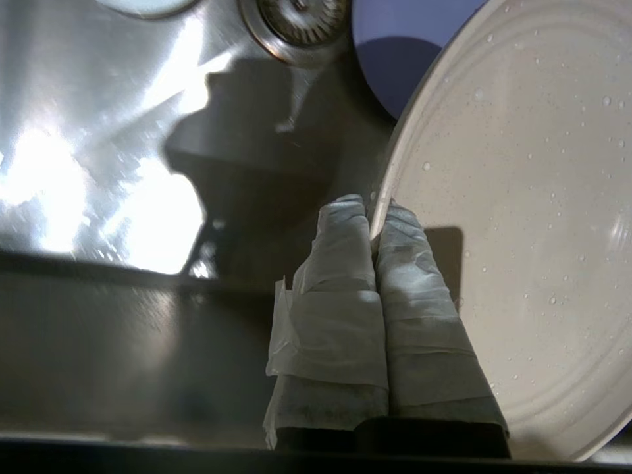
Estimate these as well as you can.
> Which is the closer of the two, point 258,114 or point 545,369?
[a] point 545,369 [b] point 258,114
[a]
> What's the z-distance of point 99,188 from the camera?
[a] 60.5 cm [b] 103.7 cm [c] 35.3 cm
[c]
> Estimate the distance from the camera to point 186,355.
[a] 35.8 cm [b] 22.6 cm
[a]
> Distance of point 610,174 from the lens?
[a] 17.9 cm [b] 30.0 cm
[a]
> What is the direct line distance between point 610,174 and point 258,114?
[a] 110.8 cm [b] 14.3 cm [c] 28.3 cm [d] 56.0 cm
[c]
